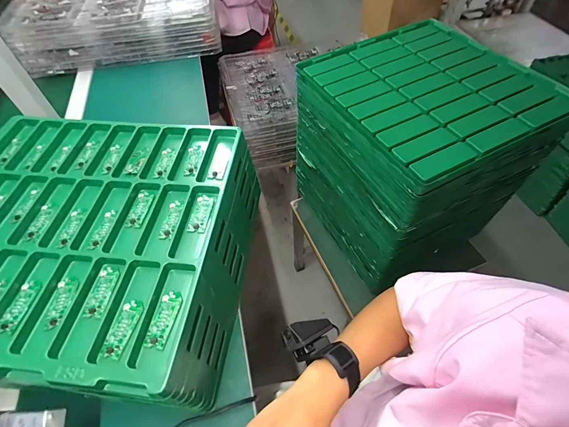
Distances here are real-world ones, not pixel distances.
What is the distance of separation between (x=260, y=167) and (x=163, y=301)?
2.386ft

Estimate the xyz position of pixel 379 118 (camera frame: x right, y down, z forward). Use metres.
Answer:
(0.202, -0.202, 0.656)

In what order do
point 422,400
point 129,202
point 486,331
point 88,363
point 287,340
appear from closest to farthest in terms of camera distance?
point 486,331, point 422,400, point 88,363, point 287,340, point 129,202

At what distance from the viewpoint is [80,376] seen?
28.9 cm

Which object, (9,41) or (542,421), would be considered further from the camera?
(9,41)

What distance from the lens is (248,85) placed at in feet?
3.31

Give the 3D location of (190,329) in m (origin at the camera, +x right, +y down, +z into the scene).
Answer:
(-0.099, 0.123, 0.326)

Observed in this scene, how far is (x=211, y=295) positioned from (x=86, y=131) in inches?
13.79

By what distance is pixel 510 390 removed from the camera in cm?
19.2

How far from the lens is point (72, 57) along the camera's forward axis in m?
0.86

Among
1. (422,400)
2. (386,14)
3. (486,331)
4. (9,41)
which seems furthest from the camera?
(386,14)

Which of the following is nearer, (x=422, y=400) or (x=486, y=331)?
(x=486, y=331)

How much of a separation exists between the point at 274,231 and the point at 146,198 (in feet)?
3.29

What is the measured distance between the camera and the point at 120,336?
1.045 feet

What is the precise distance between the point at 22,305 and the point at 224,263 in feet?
0.74

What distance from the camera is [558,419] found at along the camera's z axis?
0.562 feet

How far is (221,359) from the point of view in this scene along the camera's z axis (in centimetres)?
40.6

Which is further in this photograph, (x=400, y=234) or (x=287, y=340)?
(x=400, y=234)

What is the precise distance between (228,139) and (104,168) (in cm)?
19.0

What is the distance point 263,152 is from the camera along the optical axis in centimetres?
94.6

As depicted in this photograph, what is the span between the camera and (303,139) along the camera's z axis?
2.562 feet

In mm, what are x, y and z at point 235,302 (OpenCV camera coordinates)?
(-72, 131, 451)

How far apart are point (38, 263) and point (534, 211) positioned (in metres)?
1.69
